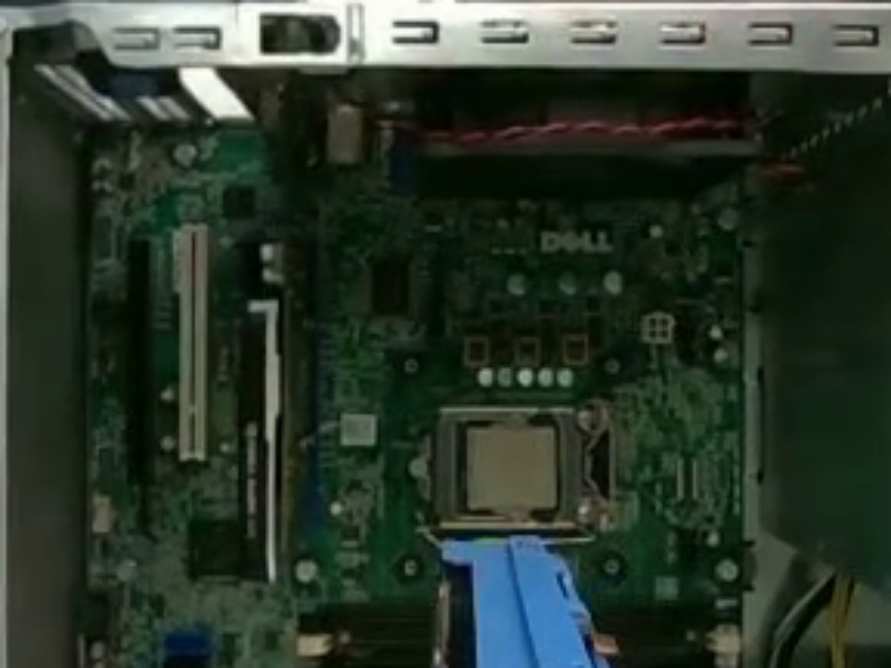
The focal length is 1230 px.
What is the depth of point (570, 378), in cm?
45.2
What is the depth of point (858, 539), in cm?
36.0
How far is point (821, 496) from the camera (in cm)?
39.3
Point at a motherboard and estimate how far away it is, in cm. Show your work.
Location: (363, 366)
Endpoints: (94, 442), (744, 442)
Size in the image = 744 - 94 = 650 px
True size ≈ 24.2 cm
Depth = focal length × true size / size in the image = 1230 × 24.2 / 650 = 45.8 cm
